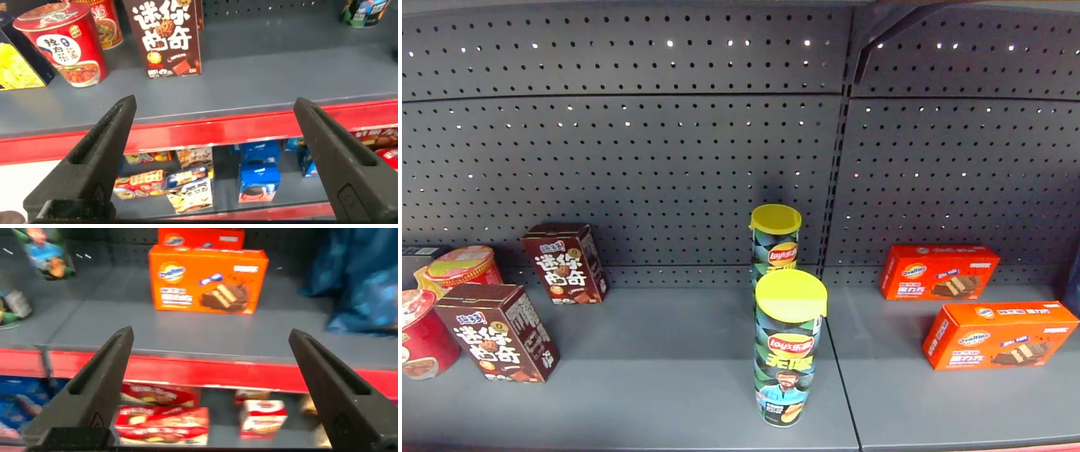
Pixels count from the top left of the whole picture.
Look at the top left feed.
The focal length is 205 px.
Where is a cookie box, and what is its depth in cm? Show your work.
Position in the image: (164, 37)
Opposite edges: (135, 39), (198, 38)
Span in pixels = sqrt((198 - 135)**2 + (39 - 38)**2) = 63 px
Real span ~ 8.2 cm
Depth = focal length * real span / span in pixels = 205 * 8.2 / 63 = 26.7 cm
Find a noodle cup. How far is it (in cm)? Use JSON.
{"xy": [62, 42], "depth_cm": 25.6}
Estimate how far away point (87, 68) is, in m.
0.288
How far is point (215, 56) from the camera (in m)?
0.340
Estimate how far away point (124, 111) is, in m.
0.110
